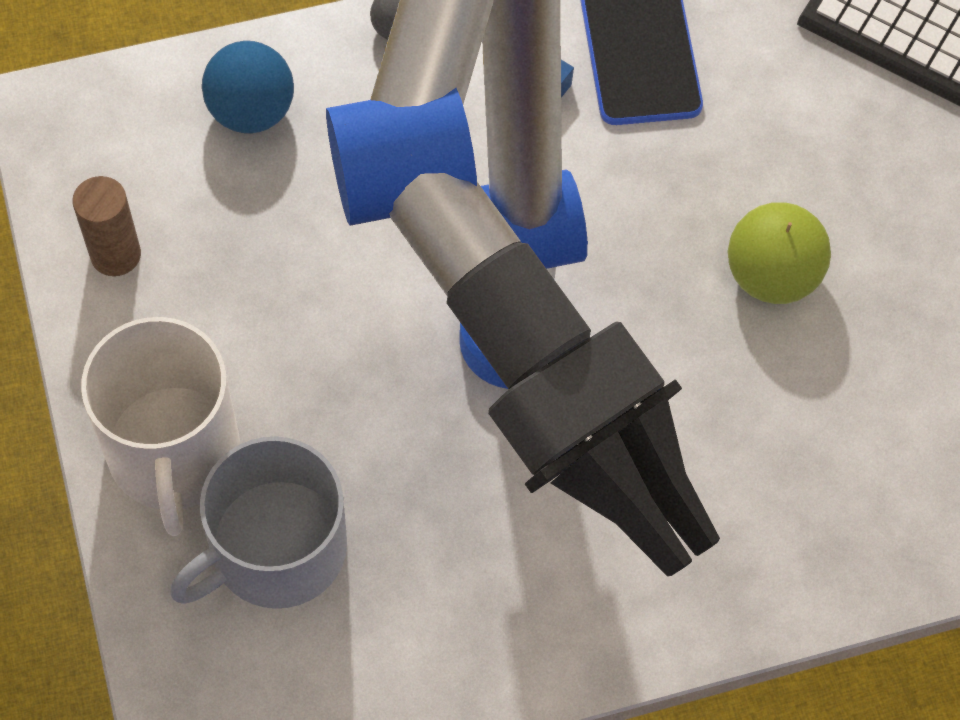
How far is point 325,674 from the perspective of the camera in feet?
4.173

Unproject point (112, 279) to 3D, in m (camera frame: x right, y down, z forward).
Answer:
(-0.261, -0.057, 1.386)

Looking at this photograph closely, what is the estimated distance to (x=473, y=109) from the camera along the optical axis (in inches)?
57.23

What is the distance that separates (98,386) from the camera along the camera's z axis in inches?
49.94

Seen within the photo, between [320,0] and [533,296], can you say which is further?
[320,0]

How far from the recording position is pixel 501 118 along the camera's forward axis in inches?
44.41

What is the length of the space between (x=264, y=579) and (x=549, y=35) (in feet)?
1.291

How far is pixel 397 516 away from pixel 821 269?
0.340 m

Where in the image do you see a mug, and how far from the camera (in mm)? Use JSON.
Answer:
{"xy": [157, 405], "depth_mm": 1342}

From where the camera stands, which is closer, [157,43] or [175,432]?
[175,432]

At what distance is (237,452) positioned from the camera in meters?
1.253

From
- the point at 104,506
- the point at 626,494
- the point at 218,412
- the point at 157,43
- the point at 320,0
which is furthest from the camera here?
the point at 320,0

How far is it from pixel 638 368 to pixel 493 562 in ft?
1.292

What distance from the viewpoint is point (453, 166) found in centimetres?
93.5

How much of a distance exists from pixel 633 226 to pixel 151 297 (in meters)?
0.350

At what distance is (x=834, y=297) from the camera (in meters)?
1.398

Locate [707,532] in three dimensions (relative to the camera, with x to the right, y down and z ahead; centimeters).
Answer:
(10.8, 8.2, 92.8)

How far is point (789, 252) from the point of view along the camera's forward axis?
134.0 cm
